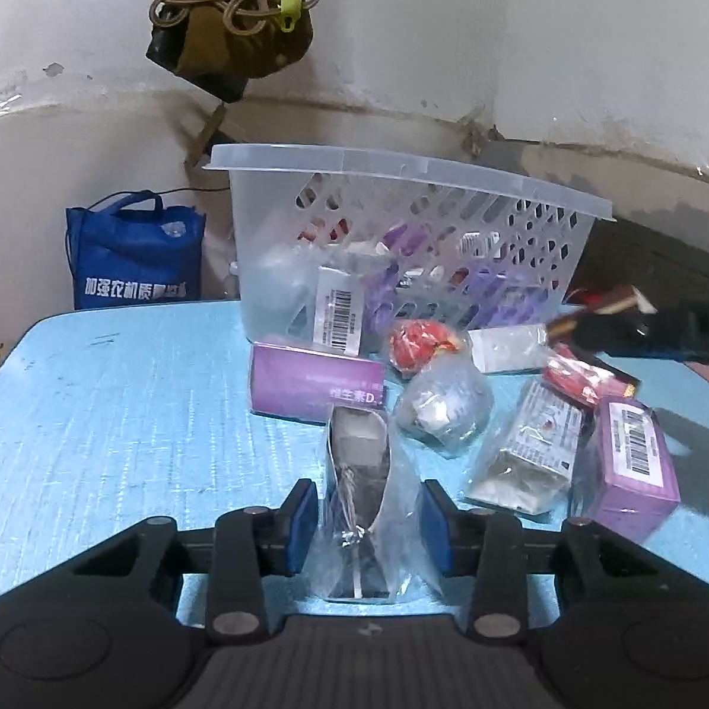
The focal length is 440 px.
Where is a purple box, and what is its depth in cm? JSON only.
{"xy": [294, 381], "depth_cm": 20.8}
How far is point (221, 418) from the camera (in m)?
0.216
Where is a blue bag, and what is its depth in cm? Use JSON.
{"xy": [126, 256], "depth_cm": 66.0}
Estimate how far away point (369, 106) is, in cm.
93.3
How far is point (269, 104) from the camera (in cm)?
79.8
